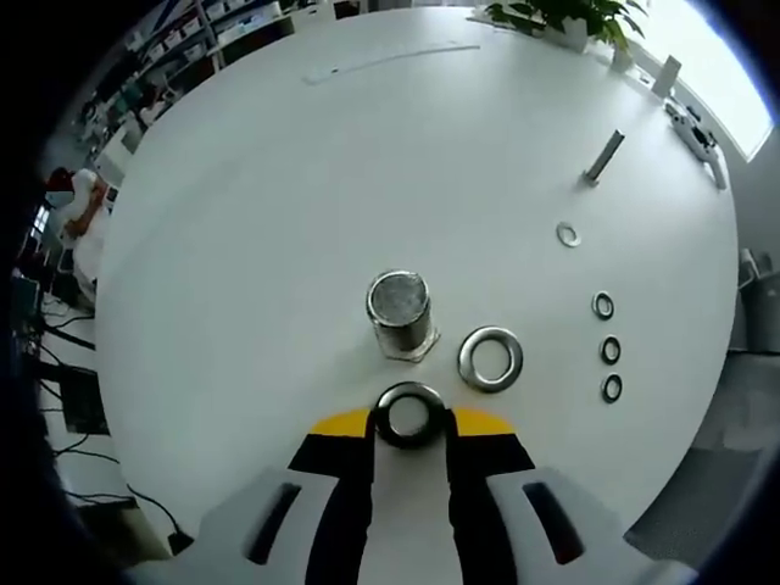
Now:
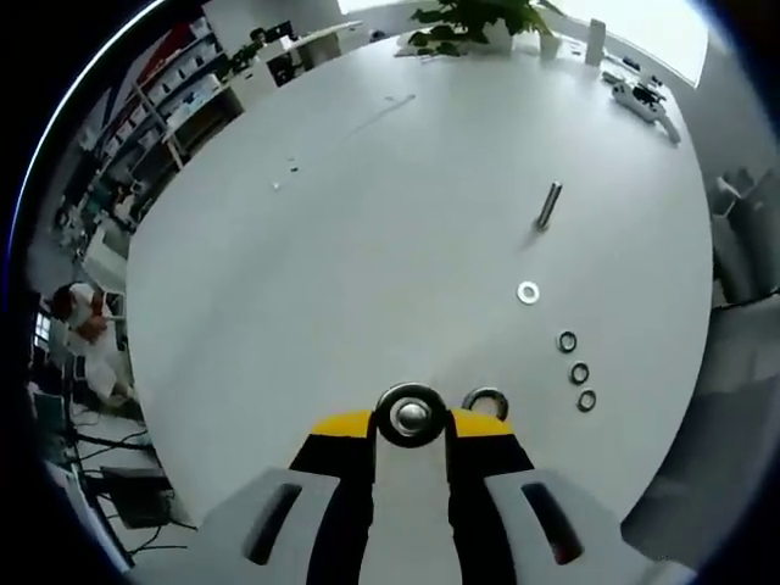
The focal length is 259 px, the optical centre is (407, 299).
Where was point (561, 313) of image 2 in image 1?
[601, 273]
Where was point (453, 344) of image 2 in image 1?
[471, 260]
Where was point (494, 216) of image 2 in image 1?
[542, 153]
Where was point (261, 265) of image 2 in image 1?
[267, 142]
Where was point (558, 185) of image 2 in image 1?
[623, 132]
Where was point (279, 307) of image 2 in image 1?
[269, 182]
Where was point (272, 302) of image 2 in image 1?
[263, 177]
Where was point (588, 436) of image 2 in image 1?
[602, 435]
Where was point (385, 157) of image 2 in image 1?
[436, 78]
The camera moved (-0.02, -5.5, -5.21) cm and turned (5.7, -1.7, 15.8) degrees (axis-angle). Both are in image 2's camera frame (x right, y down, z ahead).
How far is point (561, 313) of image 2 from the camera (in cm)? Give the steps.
Same point in image 1: (601, 273)
Lens distortion: too large to triangulate
Depth by eye ~ 19.9 cm
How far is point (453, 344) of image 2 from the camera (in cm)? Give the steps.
Same point in image 1: (471, 260)
Lens distortion: small
Without the rotation = (471, 260) rotated by (-5.7, 1.7, -15.8) degrees = (469, 269)
Shift in y = 269 - 344 = -75 px
Pixels from centre = 269 - 299 = -30 px
Depth = (focal length * move down - pixels from centre * move ahead) / shift = (259 * (-5.5) - (-30) * (-5.21)) / (-75) = (-1424.5 - 156.3) / (-75) = -1580.8 / (-75) = 21.1 cm
